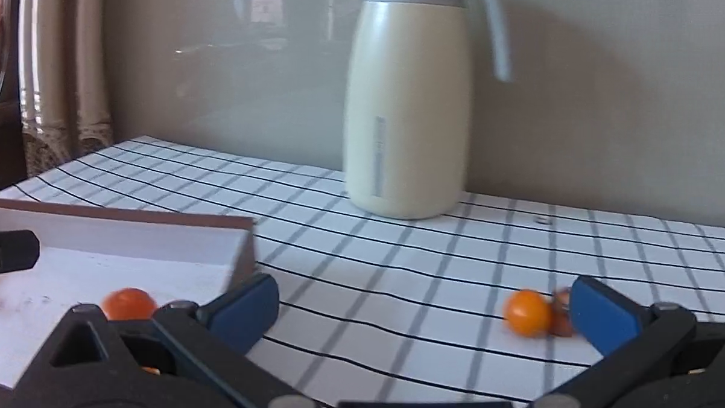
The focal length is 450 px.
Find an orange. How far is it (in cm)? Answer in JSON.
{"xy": [528, 308], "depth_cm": 29.3}
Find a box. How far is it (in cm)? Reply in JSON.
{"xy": [96, 253], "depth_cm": 32.3}
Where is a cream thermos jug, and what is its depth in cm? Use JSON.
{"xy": [411, 84], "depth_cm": 42.2}
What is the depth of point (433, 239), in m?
0.433
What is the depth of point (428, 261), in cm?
39.3
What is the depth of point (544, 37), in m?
0.501
